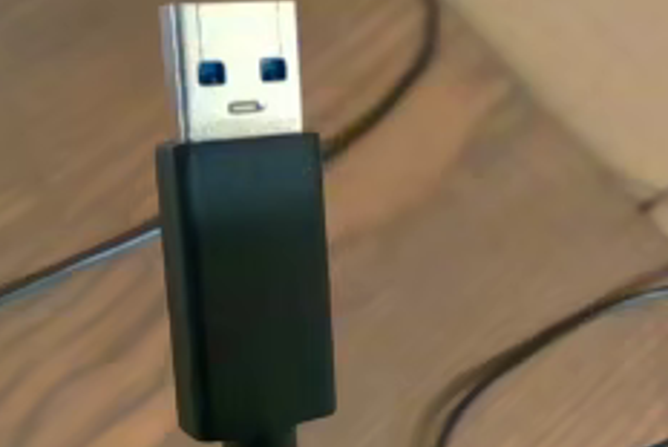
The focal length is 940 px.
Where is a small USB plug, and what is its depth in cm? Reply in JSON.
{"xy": [234, 59], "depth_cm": 9.0}
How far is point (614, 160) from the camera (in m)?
0.43
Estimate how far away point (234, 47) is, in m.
0.09
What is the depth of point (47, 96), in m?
0.42
